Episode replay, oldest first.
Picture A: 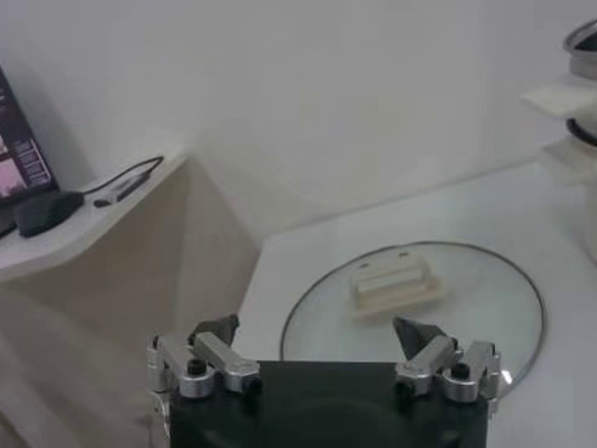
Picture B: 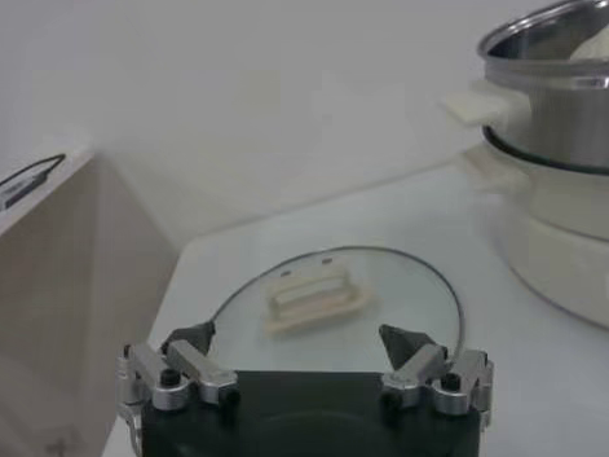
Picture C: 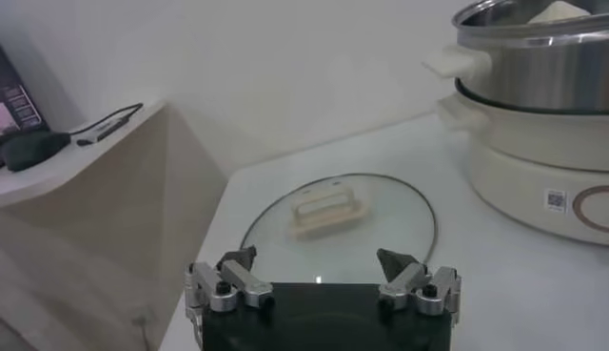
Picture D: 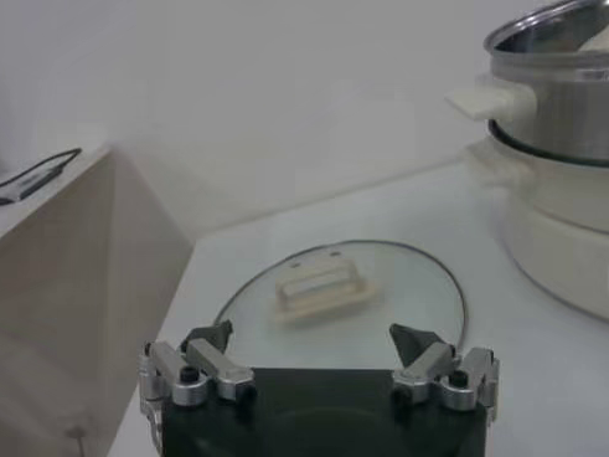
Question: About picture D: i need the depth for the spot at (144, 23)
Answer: 0.57 m

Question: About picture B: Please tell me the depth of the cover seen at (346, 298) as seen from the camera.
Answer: 0.43 m

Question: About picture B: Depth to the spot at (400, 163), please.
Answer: 0.68 m

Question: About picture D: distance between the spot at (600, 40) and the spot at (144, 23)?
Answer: 0.55 m

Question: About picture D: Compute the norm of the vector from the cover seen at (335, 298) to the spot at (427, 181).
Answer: 0.31 m

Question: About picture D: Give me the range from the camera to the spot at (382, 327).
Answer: 0.41 m

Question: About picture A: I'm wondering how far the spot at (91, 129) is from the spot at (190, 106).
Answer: 0.19 m

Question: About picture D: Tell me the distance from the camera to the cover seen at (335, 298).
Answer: 0.41 m

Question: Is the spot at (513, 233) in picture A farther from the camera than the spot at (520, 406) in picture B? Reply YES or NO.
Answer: YES

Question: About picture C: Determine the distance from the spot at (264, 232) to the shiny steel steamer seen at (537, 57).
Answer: 0.40 m

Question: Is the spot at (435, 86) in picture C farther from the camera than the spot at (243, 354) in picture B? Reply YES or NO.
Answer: YES

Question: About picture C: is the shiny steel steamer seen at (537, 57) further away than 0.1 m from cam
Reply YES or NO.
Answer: YES

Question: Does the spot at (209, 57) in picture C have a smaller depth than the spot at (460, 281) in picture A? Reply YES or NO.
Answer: NO

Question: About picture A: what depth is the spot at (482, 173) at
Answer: 0.66 m

